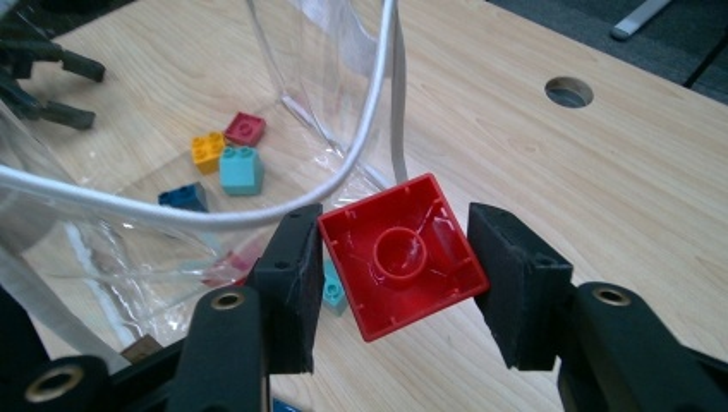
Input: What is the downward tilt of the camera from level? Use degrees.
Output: 58 deg
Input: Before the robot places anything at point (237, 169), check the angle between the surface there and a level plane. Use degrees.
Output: 36 deg
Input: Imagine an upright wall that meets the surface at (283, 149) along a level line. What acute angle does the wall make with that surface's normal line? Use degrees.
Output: 0 deg
